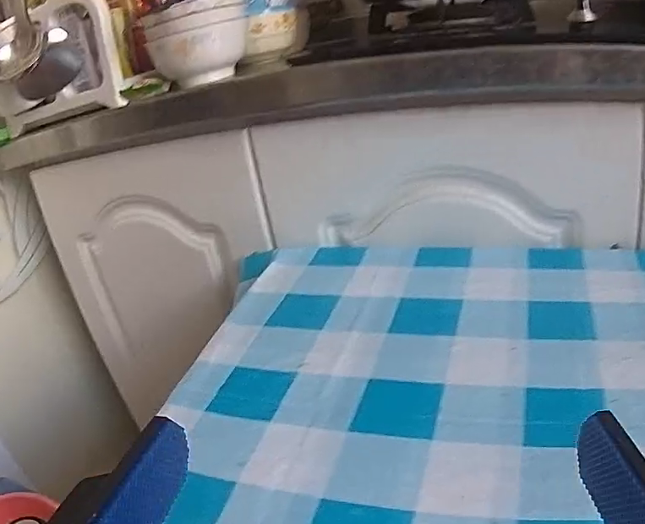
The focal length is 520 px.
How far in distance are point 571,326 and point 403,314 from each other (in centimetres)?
14.3

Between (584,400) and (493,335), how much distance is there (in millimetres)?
100

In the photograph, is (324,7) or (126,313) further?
(324,7)

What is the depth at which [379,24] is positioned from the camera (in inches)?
27.49

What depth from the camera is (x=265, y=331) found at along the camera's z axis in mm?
457

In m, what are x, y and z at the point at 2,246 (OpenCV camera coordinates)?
(-0.538, -0.030, 0.754)

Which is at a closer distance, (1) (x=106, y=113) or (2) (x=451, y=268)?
(2) (x=451, y=268)

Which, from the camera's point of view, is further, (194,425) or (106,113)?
(106,113)

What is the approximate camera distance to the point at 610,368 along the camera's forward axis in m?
0.33

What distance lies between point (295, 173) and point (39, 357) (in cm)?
60.0

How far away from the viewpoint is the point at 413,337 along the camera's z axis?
0.41 m

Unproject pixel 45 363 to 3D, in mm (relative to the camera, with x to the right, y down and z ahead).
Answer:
(-504, 175, 830)

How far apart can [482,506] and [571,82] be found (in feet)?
1.16

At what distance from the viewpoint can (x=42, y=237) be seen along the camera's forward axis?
2.698ft

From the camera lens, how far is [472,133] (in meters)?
0.48

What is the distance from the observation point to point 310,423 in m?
0.35

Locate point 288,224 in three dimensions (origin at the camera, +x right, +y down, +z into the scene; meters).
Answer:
(-0.039, -0.043, 0.599)

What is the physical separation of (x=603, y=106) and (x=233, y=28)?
410 mm

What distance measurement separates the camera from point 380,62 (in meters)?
0.45

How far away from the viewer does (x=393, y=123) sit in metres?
0.50

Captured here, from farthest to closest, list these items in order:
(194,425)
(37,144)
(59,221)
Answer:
(59,221) → (37,144) → (194,425)

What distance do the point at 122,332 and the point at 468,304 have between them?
1.915 ft

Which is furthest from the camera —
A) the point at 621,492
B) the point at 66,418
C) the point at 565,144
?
the point at 66,418
